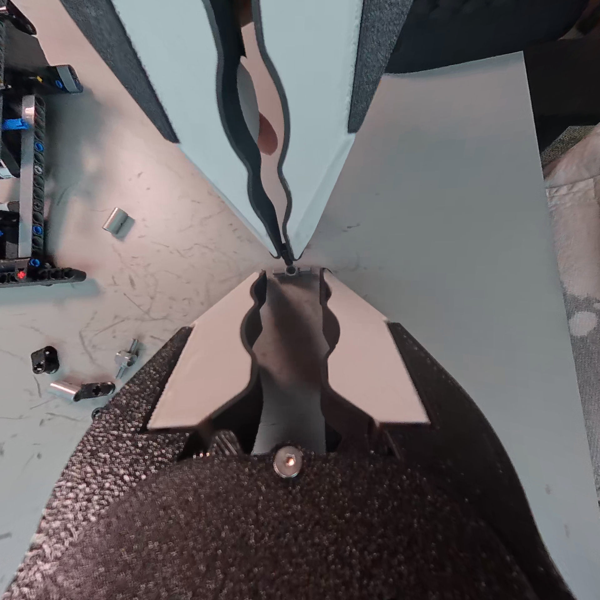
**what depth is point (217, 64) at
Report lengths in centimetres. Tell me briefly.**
Estimated at 7.1 cm.

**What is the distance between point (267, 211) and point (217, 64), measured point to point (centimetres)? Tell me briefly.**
Approximately 5.0 cm.

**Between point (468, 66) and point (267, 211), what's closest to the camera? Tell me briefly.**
It's point (267, 211).

